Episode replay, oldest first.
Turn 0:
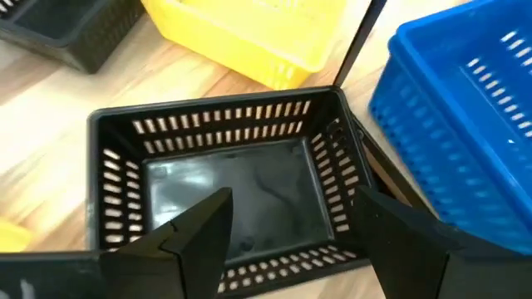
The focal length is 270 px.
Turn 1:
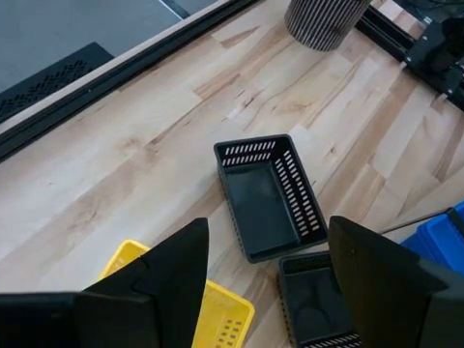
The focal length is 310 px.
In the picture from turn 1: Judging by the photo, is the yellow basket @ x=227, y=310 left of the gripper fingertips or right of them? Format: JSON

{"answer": "left"}

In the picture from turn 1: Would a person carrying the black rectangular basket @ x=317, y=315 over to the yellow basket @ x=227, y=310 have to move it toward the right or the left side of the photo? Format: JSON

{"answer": "left"}

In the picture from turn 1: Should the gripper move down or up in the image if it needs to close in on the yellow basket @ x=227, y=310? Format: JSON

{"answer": "down"}

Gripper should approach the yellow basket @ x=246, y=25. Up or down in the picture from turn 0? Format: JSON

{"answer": "up"}

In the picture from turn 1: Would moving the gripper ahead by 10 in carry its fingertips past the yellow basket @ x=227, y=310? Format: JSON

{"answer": true}

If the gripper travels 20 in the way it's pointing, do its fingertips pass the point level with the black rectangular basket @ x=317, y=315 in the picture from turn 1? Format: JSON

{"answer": true}

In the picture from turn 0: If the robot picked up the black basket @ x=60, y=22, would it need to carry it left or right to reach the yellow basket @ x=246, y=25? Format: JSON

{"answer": "right"}

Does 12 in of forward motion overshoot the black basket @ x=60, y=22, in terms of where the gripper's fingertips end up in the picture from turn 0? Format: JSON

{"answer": true}

